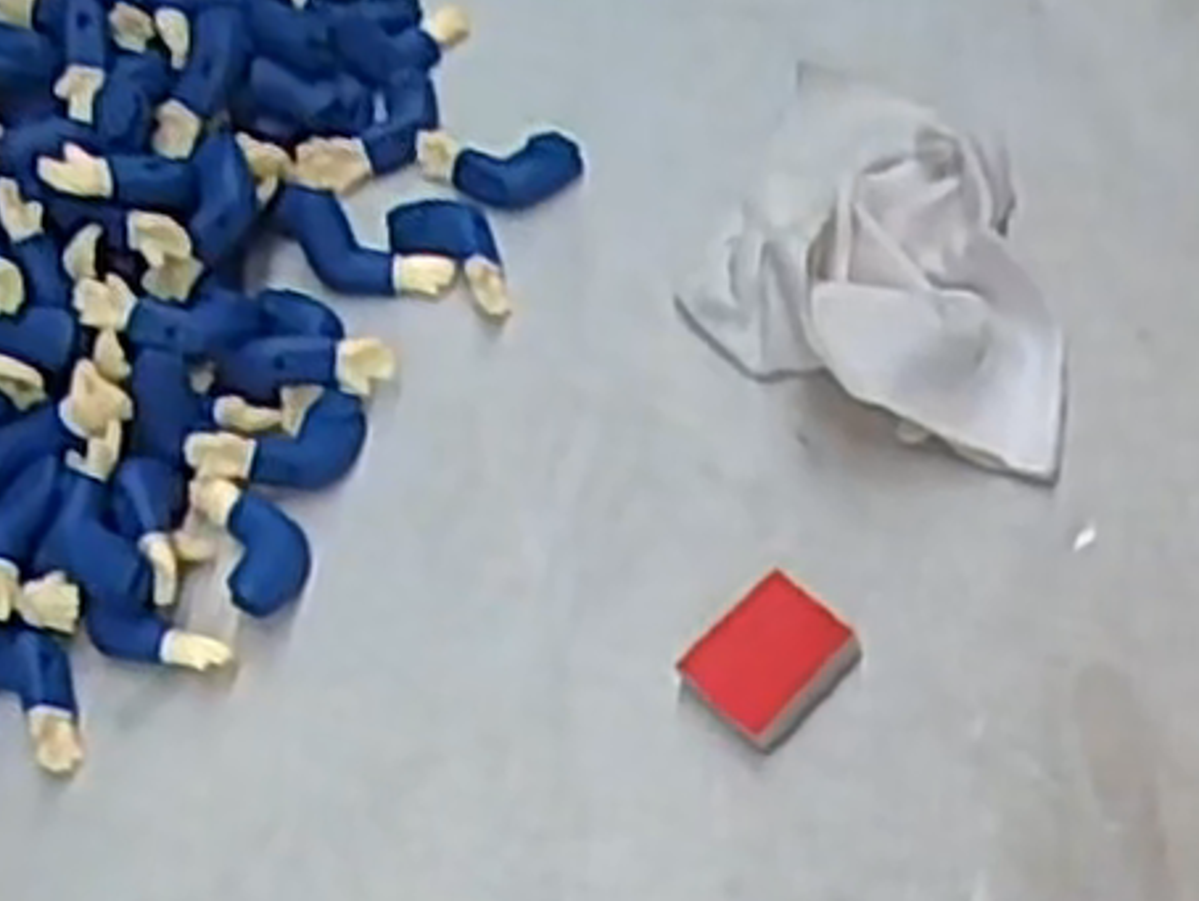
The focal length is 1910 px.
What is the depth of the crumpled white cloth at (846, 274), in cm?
30.8
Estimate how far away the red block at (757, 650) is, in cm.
28.2
